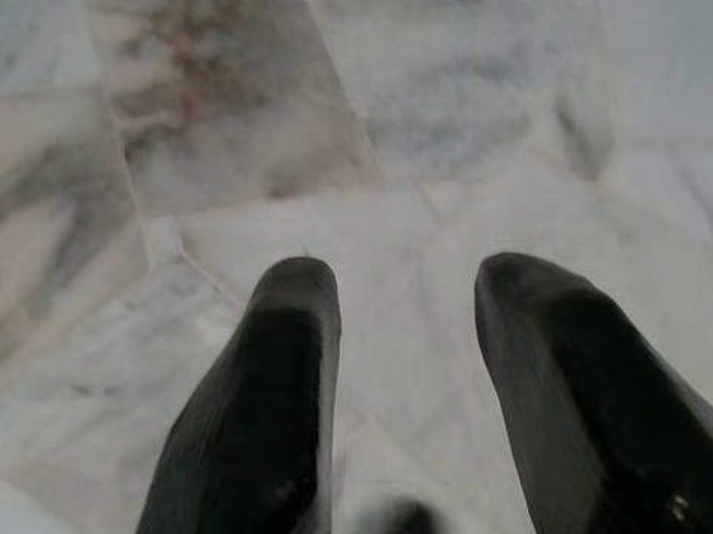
Prompt: Which is closer to the camera if you compare the surface at (334, 91) and the surface at (429, 489)?
Response: the surface at (429, 489)

Prompt: Which is closer to the camera if you compare the surface at (136, 471) and the surface at (50, 95)?
Response: the surface at (136, 471)

Prompt: how far apart the surface at (512, 71) and the surface at (136, 471)
A rough figure will do.
Response: 0.72m

Prompt: Camera-to-surface at (686, 271) range? A rough figure will do.
Response: 0.73m

